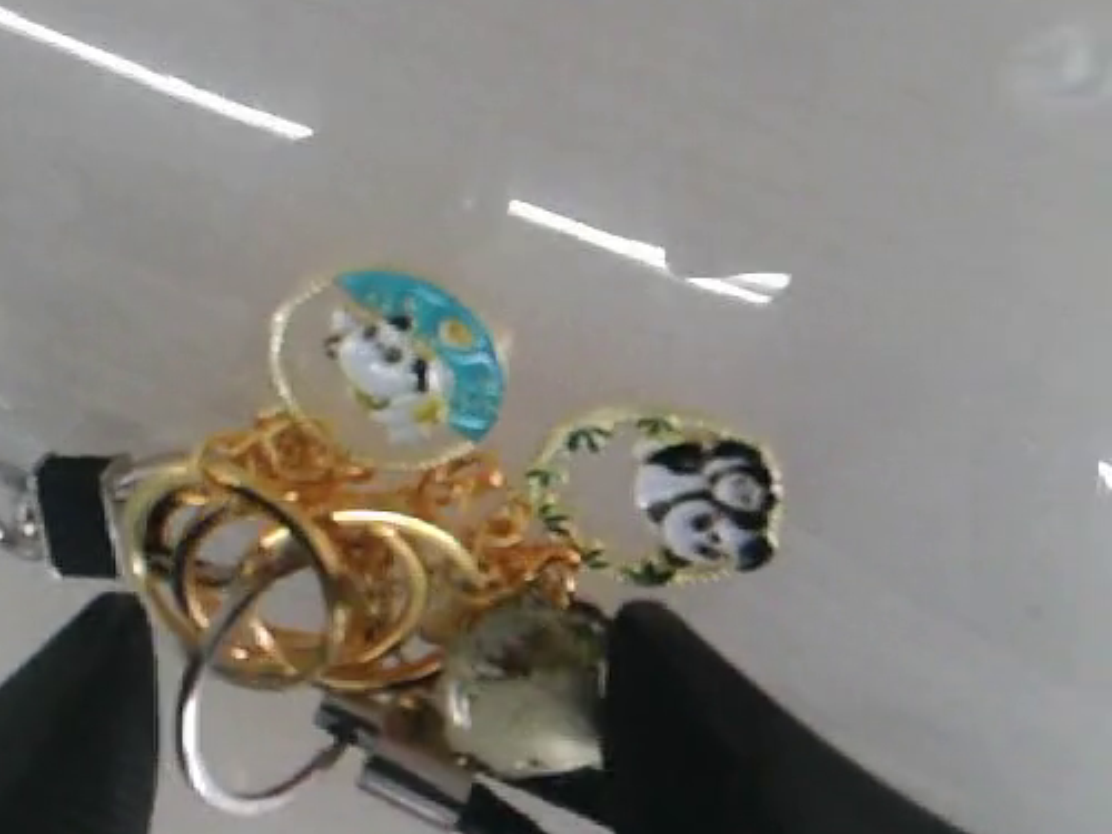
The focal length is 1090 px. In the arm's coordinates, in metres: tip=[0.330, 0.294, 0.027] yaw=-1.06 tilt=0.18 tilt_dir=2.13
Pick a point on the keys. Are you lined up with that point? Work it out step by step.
Keys: at (359, 543)
Going straight down, the gripper lands at: (391, 676)
Error right in the picture ≈ -0.005 m
Error up in the picture ≈ 0.012 m
Picture right, in the arm's axes = (cos(yaw), sin(yaw)) = (cos(-1.06), sin(-1.06)) = (0.489, -0.872)
Picture up, in the arm's axes = (-sin(yaw), cos(yaw)) = (0.872, 0.489)
Move = error right × picture right + error up × picture up = -0.005 × (0.489, -0.872) + 0.012 × (0.872, 0.489) = (0.008, 0.010) m
New position = tip + move = (0.330, 0.294) + (0.008, 0.010) = (0.338, 0.304) m
Length of the move = √(0.008² + 0.010²) = 0.013 m
Lined up (within 0.02 m)? 0.013 < 0.02, so yes
